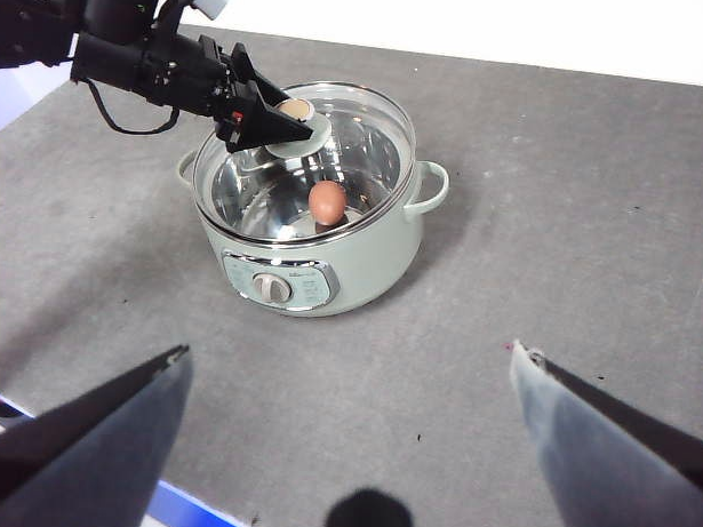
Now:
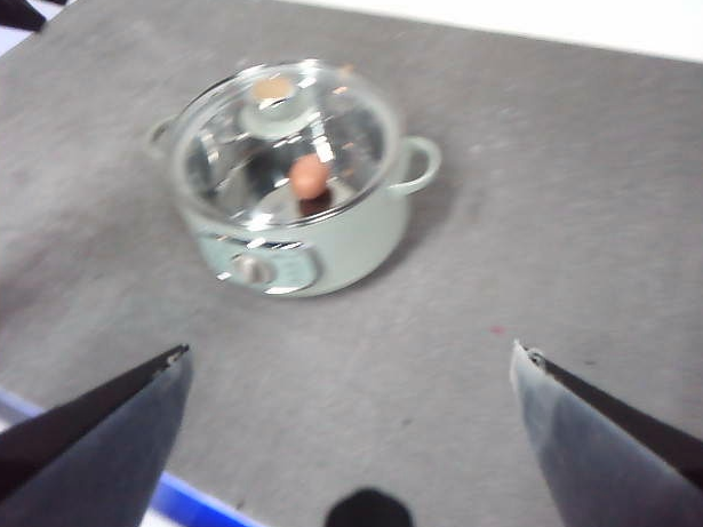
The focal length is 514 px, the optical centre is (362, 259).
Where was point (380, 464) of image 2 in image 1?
[393, 478]
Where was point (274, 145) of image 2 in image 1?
[295, 173]
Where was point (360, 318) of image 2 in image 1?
[374, 336]
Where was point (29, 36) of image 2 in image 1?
[68, 79]
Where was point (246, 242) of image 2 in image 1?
[266, 262]
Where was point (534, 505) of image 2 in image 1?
[547, 520]
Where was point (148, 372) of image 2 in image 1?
on the gripper
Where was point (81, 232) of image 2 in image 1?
[112, 258]
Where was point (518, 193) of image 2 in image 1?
[529, 216]
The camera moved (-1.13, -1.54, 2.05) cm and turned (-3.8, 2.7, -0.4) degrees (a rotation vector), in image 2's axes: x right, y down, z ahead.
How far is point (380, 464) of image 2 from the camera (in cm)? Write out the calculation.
Match in image 1: (393, 478)
Lens distortion: small
Without the rotation = (393, 478) rotated by (3.8, -2.7, 0.4) degrees = (367, 439)
Parallax in y = 439 - 464 = -25 px
Pixels from centre = 439 - 259 = 180 px
Depth = (focal length * move down - pixels from centre * move ahead) / parallax = (514 * (-1.54) - 180 * 2.05) / (-25) = (-791.56 - 369) / (-25) = -1160.56 / (-25) = 46.4 cm
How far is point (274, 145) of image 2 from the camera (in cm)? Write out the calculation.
Match in image 1: (295, 173)
Lens distortion: small
Without the rotation = (295, 173) rotated by (3.8, -2.7, 0.4) degrees = (270, 136)
Parallax in y = 136 - 145 = -9 px, too small to triangulate
Estimated depth ≈ 59.2 cm
